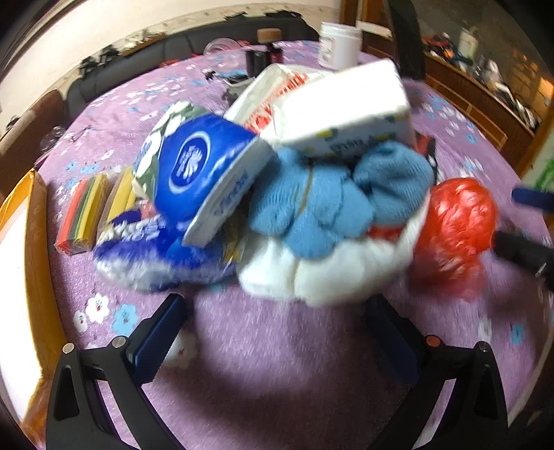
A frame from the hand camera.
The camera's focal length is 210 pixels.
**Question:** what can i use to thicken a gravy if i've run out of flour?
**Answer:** cornstarch mixed with cold water

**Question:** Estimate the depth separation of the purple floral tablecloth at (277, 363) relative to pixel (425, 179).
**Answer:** Just about 0.031 metres.

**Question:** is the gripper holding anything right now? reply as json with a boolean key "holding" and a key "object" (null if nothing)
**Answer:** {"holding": false, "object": null}

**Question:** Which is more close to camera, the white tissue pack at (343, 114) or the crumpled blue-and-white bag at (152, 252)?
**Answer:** The white tissue pack, by the look of it.

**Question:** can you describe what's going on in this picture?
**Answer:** a pile of packets, wrappers and a crumpled blue cloth sits on a table with a purple flowery cover. two dark gripper fingers reach in from the bottom edge, and there's some blurry clutter in the background.

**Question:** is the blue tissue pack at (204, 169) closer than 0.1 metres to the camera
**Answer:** yes

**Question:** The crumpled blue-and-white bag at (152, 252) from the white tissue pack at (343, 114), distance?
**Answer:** About 0.093 metres apart.

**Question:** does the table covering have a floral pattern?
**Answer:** yes, it has small flowers

